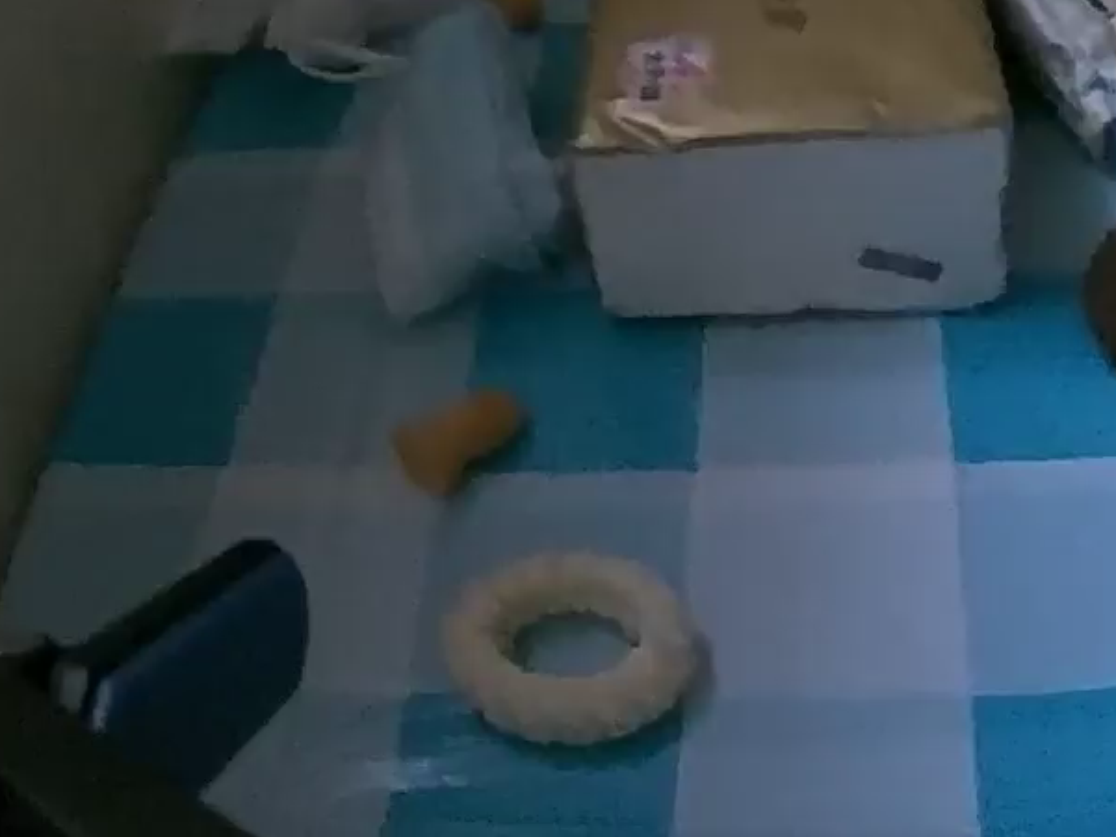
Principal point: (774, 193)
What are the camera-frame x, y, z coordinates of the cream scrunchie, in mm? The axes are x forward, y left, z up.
(242, 37, -89)

